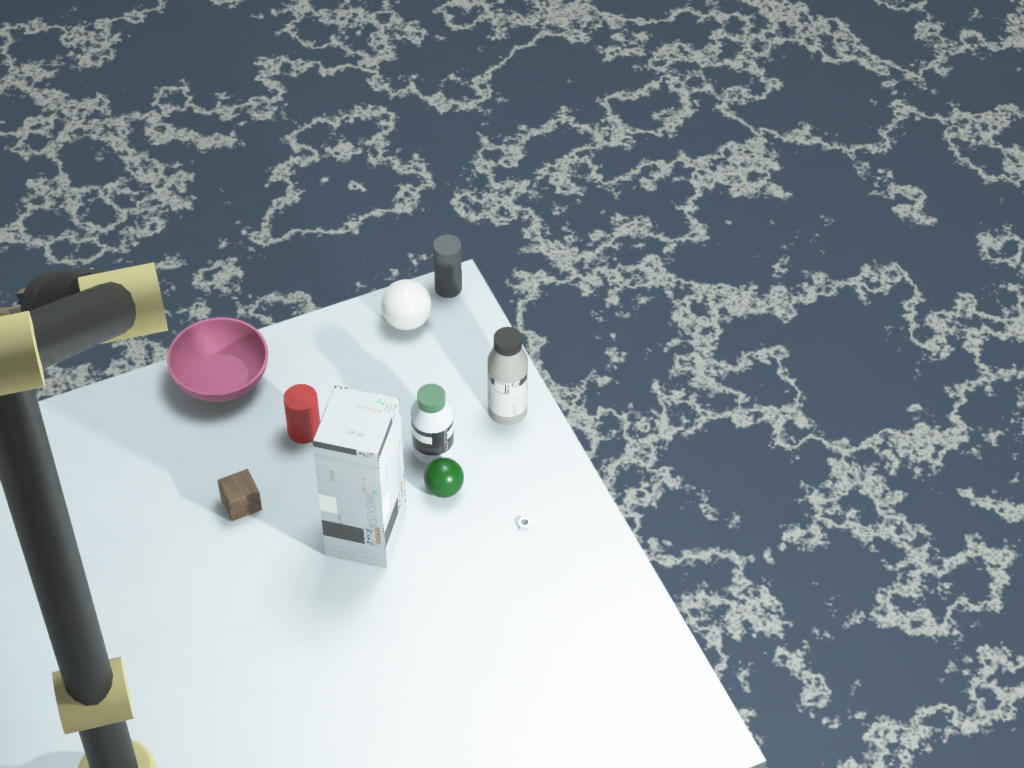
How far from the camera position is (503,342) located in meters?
2.227

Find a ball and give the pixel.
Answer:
[443,477]

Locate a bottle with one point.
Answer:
(432,424)

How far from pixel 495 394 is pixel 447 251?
0.636 feet

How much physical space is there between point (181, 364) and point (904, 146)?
71.55 inches

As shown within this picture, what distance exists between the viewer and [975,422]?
3.379 metres

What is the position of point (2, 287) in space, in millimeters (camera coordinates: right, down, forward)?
(-852, -161, 3553)

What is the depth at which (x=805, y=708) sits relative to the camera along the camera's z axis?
305.3cm

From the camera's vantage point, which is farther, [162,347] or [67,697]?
[162,347]

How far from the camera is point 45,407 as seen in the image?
2328 millimetres

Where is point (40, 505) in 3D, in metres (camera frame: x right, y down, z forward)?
(-0.364, 0.094, 1.643)

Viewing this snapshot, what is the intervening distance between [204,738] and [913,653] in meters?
1.368

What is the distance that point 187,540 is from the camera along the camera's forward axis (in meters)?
2.217

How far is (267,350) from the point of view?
2330mm

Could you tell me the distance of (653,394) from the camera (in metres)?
3.413

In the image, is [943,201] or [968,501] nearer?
[968,501]

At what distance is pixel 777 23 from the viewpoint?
13.023ft

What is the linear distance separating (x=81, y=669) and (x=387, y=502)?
1.342ft

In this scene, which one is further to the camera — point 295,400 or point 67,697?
point 295,400
